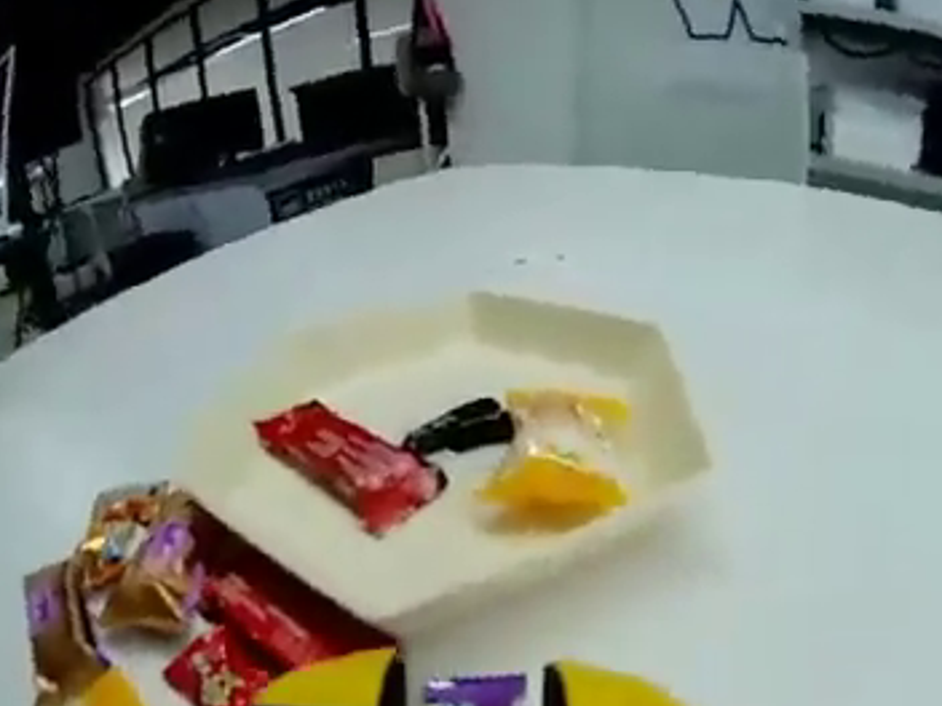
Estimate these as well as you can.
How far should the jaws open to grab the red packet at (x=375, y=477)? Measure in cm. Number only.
3.0
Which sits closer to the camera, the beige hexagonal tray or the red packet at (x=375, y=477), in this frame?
red packet
